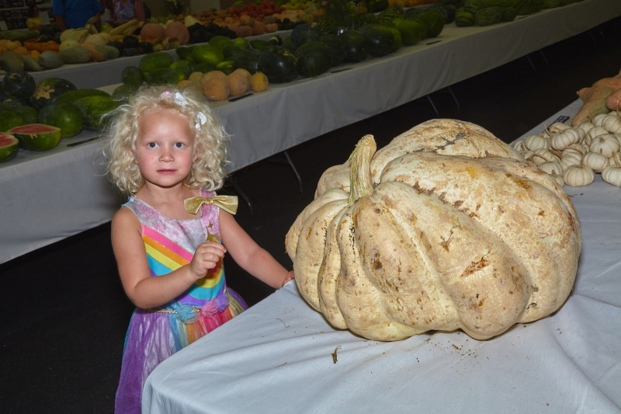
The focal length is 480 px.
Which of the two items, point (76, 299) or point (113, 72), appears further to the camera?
point (113, 72)

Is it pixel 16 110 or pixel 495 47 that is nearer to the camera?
pixel 16 110

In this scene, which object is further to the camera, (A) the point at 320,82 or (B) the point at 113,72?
(B) the point at 113,72

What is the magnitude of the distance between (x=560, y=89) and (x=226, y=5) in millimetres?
7625

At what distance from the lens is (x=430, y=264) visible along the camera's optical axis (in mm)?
950

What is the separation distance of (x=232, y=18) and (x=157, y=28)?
4.46 ft

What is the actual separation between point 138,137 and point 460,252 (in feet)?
3.28

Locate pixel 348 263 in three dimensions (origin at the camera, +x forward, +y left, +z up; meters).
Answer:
(1.01, -0.08, -0.12)

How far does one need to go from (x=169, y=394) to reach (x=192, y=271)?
33 centimetres

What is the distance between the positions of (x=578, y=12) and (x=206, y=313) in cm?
655

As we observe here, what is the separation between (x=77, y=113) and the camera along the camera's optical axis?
2.60 meters

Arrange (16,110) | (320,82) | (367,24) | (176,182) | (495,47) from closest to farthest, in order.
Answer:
(176,182) < (16,110) < (320,82) < (367,24) < (495,47)

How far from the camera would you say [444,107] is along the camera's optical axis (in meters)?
5.69

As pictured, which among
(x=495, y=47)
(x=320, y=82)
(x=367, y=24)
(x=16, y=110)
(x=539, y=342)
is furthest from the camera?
(x=495, y=47)

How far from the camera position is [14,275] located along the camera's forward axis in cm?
304

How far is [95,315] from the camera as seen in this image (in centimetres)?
256

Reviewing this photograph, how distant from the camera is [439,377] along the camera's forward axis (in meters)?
0.94

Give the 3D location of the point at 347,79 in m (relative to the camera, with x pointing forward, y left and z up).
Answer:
(3.72, -0.29, 0.99)

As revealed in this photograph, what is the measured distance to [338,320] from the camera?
3.58 feet

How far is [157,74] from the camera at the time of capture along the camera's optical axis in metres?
3.14

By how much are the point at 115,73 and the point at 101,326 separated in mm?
2793

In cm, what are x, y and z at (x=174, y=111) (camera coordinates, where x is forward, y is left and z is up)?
(146, 41, 29)

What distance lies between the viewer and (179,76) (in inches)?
126
